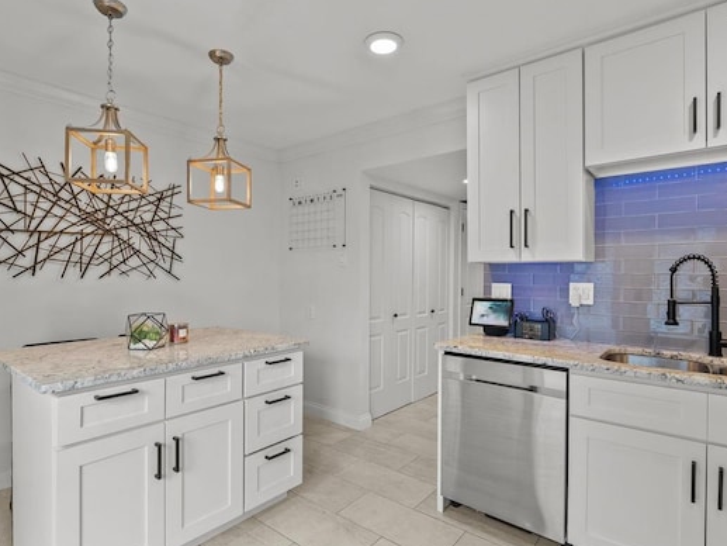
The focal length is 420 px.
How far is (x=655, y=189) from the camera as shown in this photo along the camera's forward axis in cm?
237

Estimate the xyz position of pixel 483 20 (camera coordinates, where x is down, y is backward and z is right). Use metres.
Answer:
(-1.25, -2.09, 0.59)

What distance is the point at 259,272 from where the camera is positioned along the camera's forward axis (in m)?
4.15

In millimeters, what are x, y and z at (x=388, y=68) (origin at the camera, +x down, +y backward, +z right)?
(-1252, -2570, 152)

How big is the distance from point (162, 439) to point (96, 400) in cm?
36

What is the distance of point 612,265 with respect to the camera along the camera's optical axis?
98.0 inches

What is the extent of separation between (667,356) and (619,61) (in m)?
1.52

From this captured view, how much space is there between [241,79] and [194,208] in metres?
1.32

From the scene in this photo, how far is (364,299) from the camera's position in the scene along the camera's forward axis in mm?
3732

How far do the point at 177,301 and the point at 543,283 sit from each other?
283 centimetres

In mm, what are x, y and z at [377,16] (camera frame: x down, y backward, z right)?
(-1258, -2056, 67)

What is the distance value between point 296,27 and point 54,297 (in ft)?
7.79

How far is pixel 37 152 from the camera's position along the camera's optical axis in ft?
9.05

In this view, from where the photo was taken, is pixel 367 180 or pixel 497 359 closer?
pixel 497 359

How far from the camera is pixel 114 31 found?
84.3 inches

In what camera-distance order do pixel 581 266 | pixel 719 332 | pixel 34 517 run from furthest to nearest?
pixel 581 266, pixel 719 332, pixel 34 517

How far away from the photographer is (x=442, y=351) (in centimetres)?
243

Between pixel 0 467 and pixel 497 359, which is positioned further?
pixel 0 467

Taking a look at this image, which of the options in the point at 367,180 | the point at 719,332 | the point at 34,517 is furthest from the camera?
the point at 367,180

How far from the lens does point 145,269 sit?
10.8 ft

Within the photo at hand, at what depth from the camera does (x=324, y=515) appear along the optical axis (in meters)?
2.39

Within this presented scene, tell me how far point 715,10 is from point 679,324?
1.50 metres
